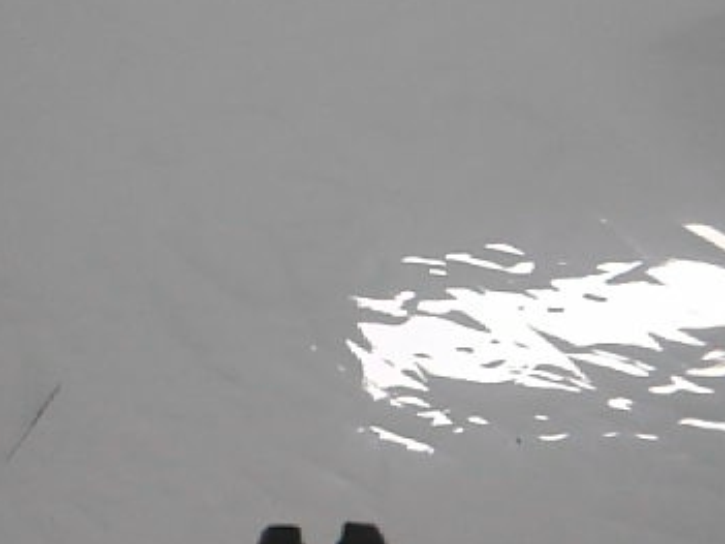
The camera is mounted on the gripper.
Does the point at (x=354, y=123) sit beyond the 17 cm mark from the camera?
Yes.

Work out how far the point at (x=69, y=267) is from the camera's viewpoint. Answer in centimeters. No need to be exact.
Approximately 22 cm.

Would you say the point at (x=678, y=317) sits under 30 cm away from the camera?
Yes.

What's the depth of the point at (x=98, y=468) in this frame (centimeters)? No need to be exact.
Approximately 19 cm.

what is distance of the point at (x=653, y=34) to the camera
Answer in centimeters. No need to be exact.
Approximately 25 cm.

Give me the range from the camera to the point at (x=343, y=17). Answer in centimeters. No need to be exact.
Approximately 25 cm.

